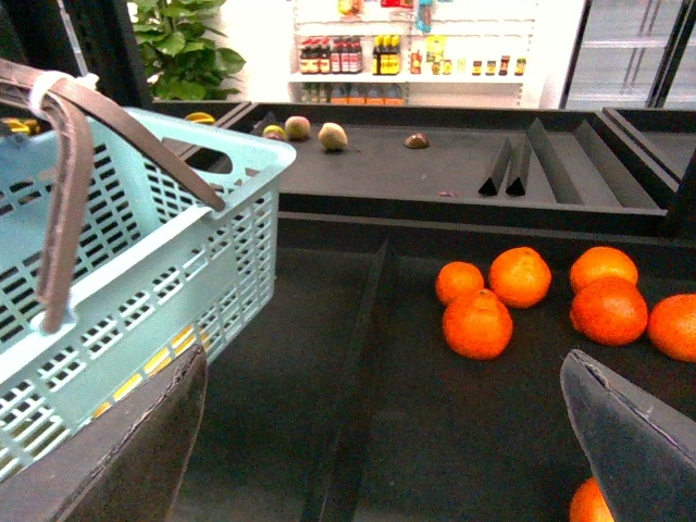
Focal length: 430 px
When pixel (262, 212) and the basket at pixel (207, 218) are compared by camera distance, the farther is pixel (262, 212).
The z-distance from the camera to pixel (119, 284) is 26.7cm.
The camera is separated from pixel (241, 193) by 35.9cm.
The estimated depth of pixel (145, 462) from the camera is 7.5cm.
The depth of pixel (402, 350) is 63.4cm.
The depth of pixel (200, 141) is 46.1cm.
